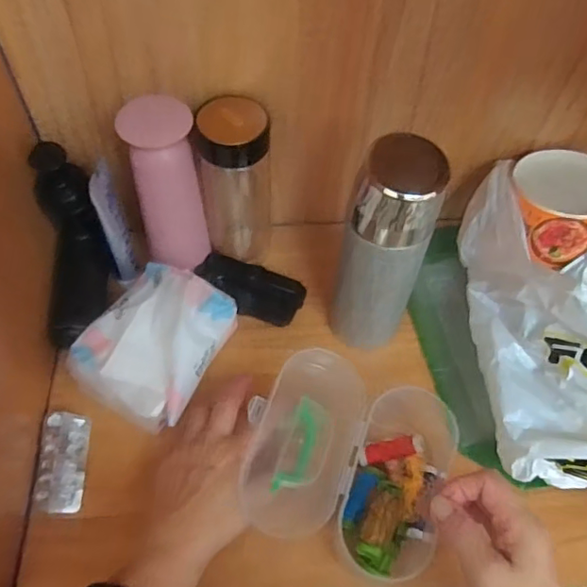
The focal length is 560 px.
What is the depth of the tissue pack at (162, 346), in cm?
49.3
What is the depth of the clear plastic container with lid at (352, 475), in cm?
45.2
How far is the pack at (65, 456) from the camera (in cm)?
47.8
